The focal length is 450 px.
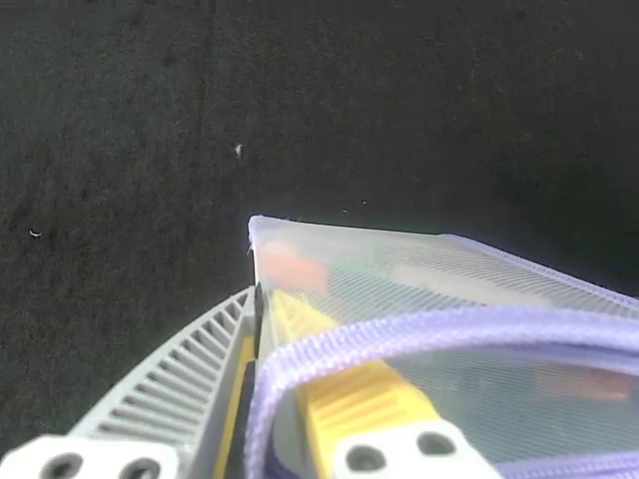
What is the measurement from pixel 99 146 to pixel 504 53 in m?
0.289

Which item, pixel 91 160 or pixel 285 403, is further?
pixel 91 160

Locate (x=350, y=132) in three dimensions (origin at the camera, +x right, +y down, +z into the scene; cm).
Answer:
(2.9, -6.9, 31.2)

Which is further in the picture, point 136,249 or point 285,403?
point 136,249

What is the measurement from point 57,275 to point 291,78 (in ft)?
0.673

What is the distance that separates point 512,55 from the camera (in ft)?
1.059

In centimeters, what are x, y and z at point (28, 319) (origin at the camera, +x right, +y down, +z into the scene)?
(-18.3, 5.7, 29.9)

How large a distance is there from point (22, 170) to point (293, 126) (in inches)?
7.38

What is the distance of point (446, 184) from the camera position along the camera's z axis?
310 millimetres

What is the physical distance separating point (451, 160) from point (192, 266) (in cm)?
19.0

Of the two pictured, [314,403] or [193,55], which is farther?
[193,55]

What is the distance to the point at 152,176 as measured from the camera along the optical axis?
0.305 metres

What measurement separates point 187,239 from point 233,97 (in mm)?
102

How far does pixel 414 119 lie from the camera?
314mm

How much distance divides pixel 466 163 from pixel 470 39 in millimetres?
90

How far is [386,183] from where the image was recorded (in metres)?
0.309

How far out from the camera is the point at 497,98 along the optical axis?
1.044 feet

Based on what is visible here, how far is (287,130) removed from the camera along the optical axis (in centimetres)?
31.1

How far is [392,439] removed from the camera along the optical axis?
7.0 centimetres

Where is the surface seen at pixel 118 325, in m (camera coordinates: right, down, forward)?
(-0.122, 0.060, 0.293)

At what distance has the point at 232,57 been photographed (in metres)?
0.317
